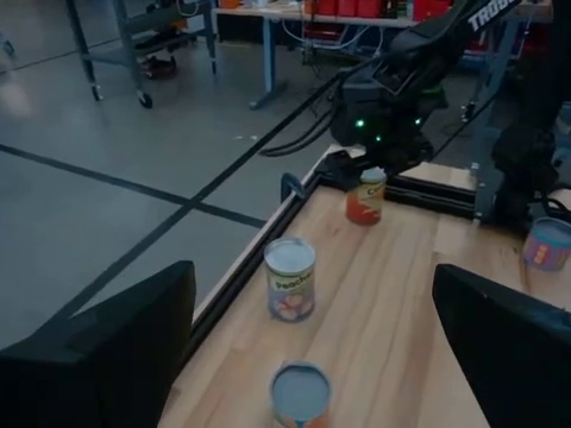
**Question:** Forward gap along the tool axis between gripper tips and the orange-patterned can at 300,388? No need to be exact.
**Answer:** Still 0.22 metres.

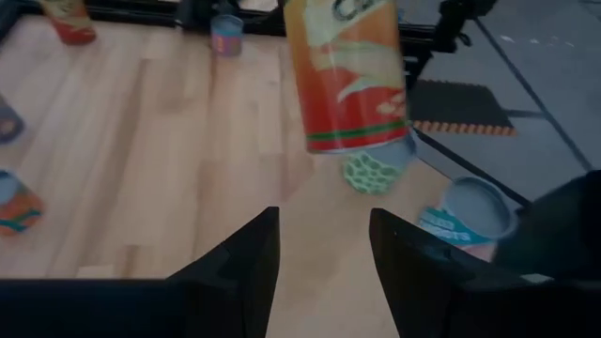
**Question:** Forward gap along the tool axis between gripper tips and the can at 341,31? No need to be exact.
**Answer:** Still 0.09 metres.

